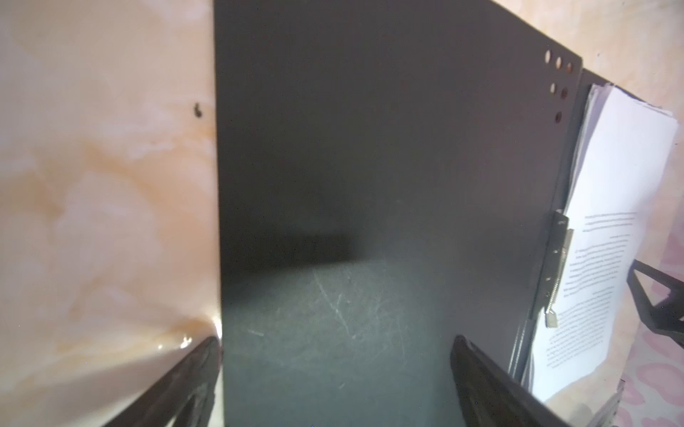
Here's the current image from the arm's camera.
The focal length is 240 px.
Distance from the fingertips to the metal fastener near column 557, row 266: 236 millimetres.
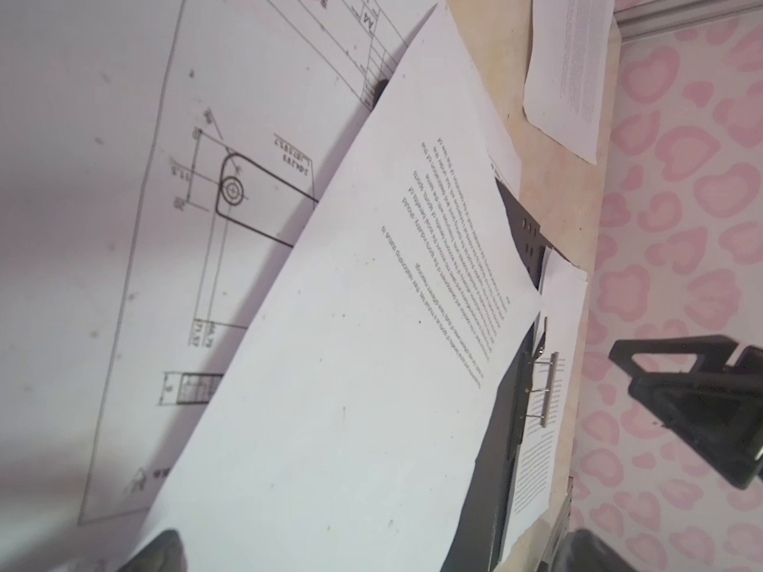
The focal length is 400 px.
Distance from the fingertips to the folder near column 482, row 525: 270 millimetres.
